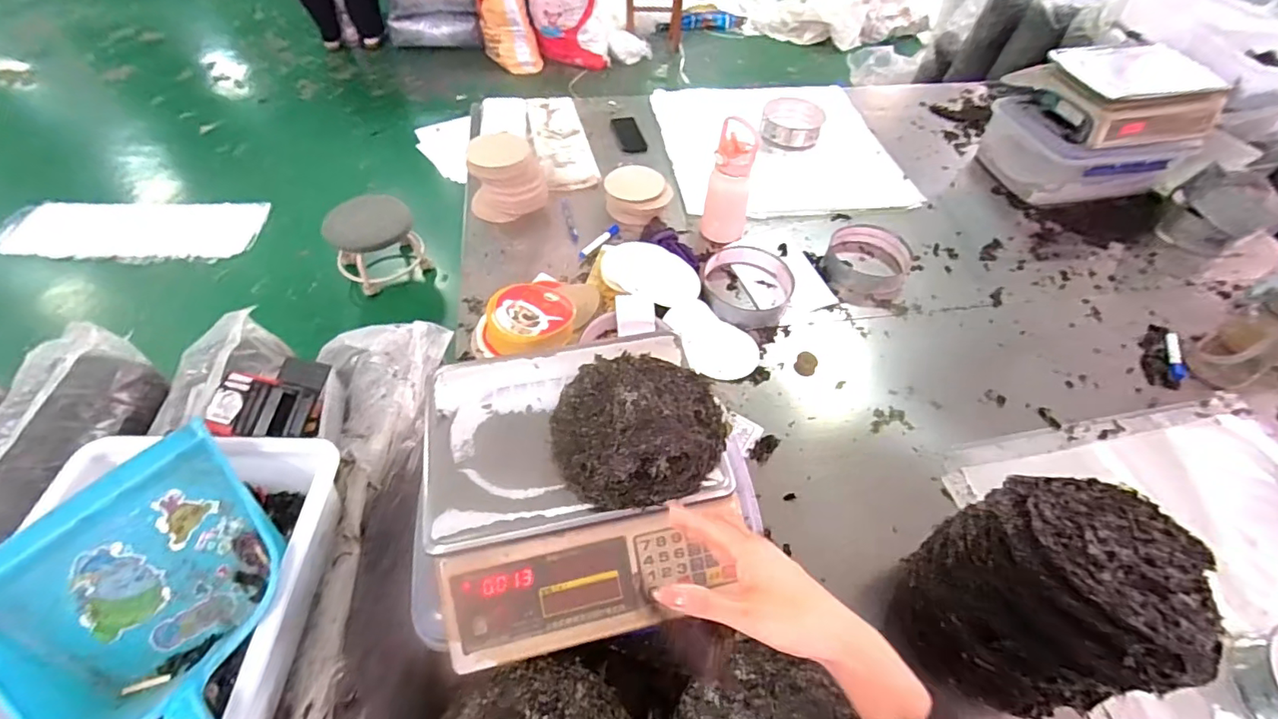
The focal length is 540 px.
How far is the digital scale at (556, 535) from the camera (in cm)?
60.5
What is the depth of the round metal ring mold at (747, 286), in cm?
111.4
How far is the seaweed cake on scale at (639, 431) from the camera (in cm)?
57.7
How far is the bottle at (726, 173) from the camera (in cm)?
117.1
